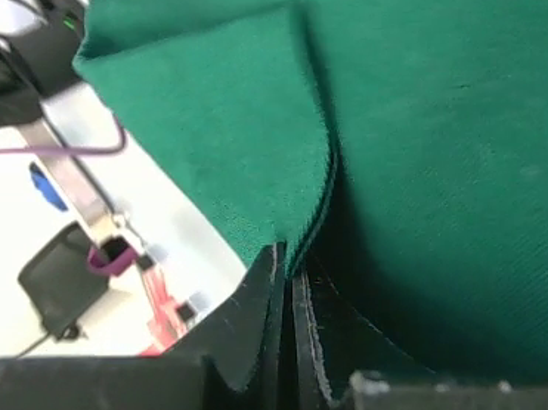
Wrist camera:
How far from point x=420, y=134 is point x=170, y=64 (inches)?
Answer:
I'd say 3.2 in.
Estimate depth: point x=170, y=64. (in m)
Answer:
Maybe 0.169 m.
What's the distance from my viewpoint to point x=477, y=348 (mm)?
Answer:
125 mm.
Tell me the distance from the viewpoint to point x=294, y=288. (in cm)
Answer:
It's 11.3 cm away.
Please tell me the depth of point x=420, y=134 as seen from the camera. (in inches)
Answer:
Approximately 4.7 in.
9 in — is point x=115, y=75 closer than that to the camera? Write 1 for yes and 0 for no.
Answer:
1
